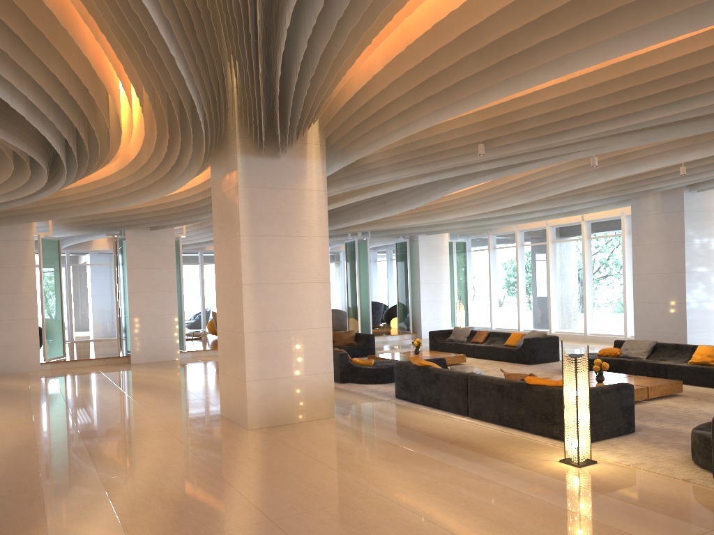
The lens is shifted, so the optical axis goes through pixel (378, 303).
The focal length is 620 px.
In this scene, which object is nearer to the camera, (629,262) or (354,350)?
(354,350)

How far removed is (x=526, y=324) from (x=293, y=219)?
13563 mm

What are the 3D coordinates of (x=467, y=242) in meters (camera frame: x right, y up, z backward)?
(3.23, 2.21, -22.39)

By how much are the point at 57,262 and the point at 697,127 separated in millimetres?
15226

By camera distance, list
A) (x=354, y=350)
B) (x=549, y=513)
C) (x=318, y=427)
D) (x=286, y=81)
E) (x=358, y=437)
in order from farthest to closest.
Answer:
(x=354, y=350)
(x=318, y=427)
(x=358, y=437)
(x=286, y=81)
(x=549, y=513)

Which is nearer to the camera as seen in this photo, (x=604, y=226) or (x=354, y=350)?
(x=354, y=350)

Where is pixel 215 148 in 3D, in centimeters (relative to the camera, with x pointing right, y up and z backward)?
(-223, 213, -847)

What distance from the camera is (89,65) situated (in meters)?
6.24

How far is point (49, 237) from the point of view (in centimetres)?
1587

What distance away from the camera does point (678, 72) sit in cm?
614

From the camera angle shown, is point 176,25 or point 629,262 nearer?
point 176,25

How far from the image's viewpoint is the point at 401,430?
7.62 m

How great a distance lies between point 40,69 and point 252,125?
2.67m

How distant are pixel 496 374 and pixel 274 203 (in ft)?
19.6

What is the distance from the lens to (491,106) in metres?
7.64

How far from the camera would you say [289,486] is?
5.59 metres

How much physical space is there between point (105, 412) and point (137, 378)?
389 centimetres

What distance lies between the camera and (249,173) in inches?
313

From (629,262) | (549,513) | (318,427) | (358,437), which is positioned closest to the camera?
(549,513)

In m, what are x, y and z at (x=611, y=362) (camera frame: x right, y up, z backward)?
(4.27, -1.09, -11.31)

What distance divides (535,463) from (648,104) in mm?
3965

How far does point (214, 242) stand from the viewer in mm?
8916

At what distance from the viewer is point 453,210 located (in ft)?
51.3
